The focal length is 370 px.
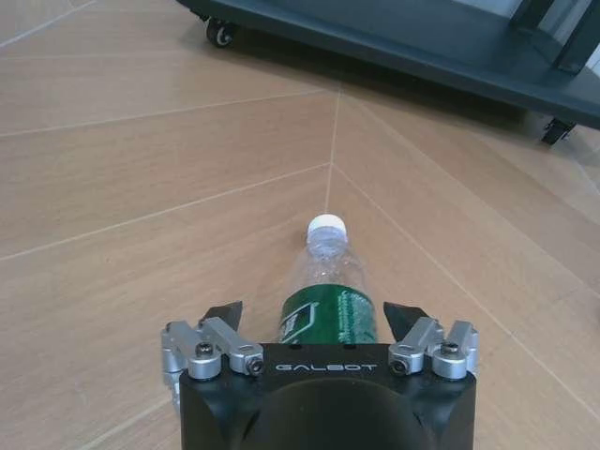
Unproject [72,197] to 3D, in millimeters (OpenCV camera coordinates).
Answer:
(-179, -26, 291)

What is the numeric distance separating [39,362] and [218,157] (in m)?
0.231

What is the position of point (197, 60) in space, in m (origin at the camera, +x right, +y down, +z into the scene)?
(-0.137, -0.233, 0.501)

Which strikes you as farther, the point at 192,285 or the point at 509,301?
the point at 509,301

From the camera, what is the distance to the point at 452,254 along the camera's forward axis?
1.138 feet

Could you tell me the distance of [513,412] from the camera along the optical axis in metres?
0.250

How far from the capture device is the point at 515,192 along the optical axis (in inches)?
17.76

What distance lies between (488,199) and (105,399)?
0.419 m

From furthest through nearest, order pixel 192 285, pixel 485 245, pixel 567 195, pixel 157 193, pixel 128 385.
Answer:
pixel 567 195 → pixel 485 245 → pixel 157 193 → pixel 192 285 → pixel 128 385

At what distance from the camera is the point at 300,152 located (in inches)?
16.03

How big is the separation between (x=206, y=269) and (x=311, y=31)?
0.348 m

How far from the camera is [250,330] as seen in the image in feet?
0.824

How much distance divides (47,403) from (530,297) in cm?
36.9

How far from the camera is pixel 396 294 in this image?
0.305 metres

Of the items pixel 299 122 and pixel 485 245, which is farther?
pixel 299 122

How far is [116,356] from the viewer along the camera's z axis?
8.39 inches

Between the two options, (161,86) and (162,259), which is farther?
(161,86)

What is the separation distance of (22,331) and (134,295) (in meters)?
0.062

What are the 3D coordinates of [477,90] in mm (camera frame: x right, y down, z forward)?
(243, -188, 492)

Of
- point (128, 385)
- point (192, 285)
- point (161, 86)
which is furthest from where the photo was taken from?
point (161, 86)

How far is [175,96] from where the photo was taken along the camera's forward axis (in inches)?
16.81

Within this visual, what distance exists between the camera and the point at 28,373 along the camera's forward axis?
196mm

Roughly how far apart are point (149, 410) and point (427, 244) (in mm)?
268
